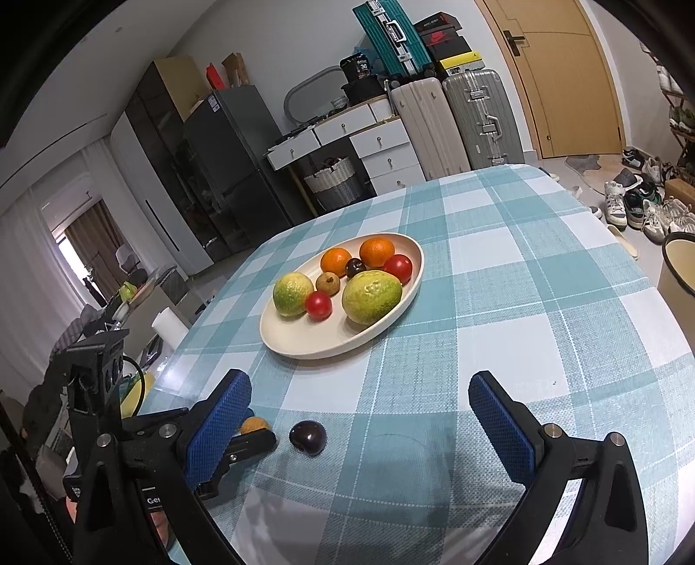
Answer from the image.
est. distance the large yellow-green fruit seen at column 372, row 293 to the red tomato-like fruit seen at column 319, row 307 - 0.081 m.
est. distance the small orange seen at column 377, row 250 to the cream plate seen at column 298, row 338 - 0.133 m.
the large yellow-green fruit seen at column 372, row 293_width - 0.052 m.
